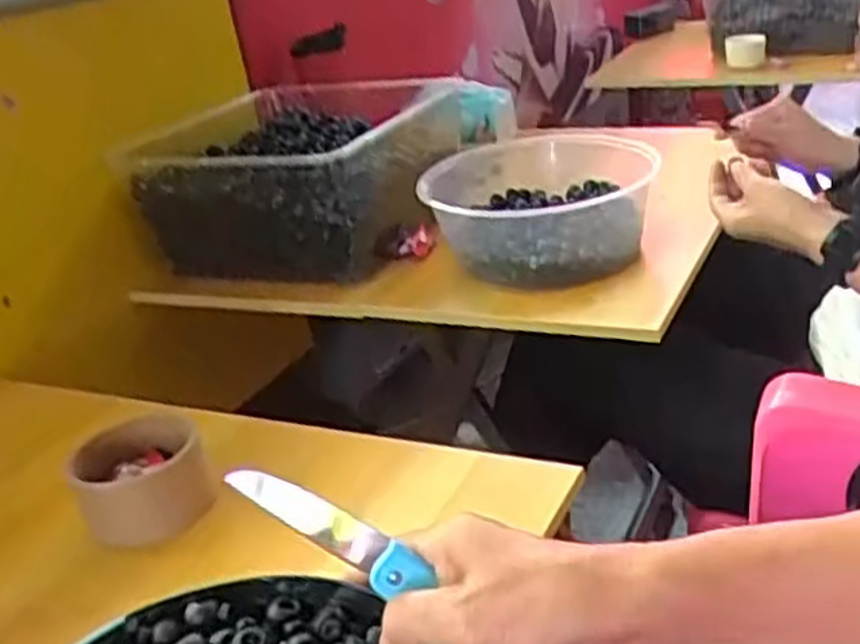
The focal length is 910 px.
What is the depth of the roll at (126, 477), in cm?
60.7
